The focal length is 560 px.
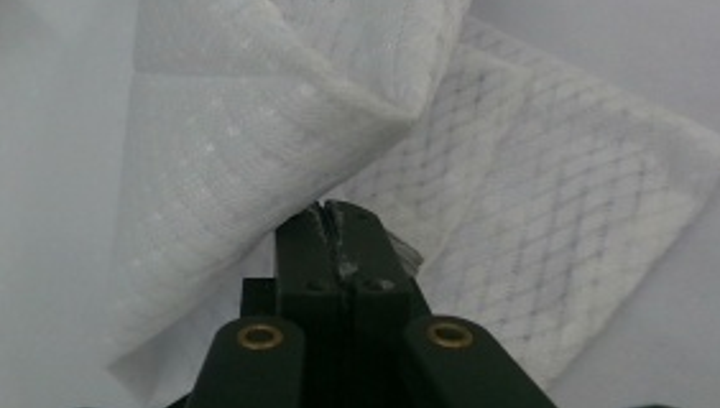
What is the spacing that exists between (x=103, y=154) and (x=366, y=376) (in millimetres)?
148

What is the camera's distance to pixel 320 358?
0.08 metres

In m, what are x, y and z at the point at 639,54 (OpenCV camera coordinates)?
(0.080, -0.043, 0.173)

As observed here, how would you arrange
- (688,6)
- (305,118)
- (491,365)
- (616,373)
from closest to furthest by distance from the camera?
(491,365) → (305,118) → (616,373) → (688,6)

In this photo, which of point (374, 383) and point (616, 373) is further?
point (616, 373)

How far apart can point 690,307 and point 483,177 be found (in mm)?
57

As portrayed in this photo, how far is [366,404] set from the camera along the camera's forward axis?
0.08 meters

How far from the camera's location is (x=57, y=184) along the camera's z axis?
183 mm

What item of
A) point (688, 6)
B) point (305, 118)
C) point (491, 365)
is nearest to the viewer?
point (491, 365)

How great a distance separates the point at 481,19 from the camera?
7.44 inches

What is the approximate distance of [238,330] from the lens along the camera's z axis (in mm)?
72

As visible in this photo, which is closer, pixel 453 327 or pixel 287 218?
pixel 453 327

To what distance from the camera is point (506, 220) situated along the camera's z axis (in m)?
0.15

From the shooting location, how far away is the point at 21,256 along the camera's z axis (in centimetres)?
17.0

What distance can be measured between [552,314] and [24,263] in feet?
0.52

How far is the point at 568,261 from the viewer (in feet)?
0.47

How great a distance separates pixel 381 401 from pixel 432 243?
0.08 m

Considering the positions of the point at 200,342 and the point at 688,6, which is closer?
the point at 200,342

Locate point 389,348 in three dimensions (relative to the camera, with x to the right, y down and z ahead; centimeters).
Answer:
(0.4, 2.0, 7.7)

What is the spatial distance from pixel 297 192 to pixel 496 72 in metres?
0.10

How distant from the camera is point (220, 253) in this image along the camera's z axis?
111mm

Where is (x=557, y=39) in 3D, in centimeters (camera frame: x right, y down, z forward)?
(5.9, -5.0, 18.0)

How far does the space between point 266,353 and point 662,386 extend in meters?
0.10
